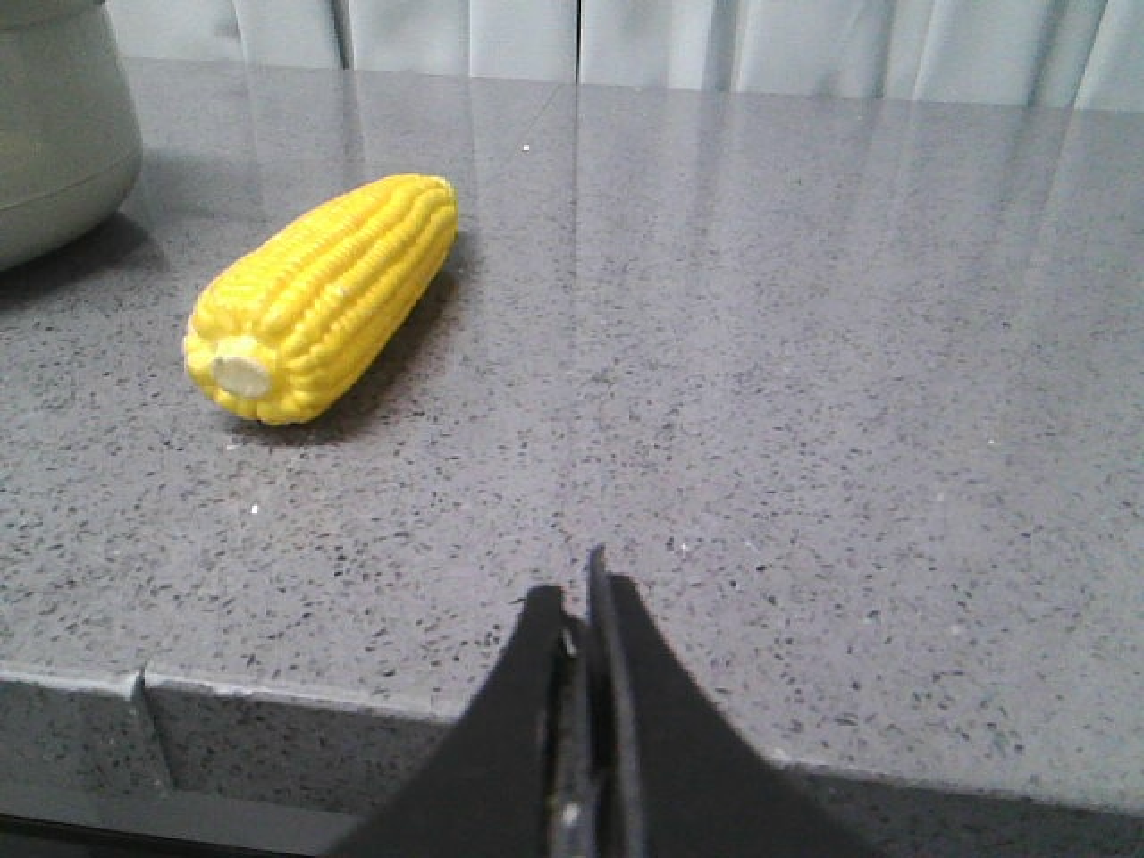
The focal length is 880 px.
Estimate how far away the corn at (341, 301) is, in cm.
27.6
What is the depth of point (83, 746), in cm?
19.5
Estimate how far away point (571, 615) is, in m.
0.10
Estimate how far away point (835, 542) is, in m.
0.23
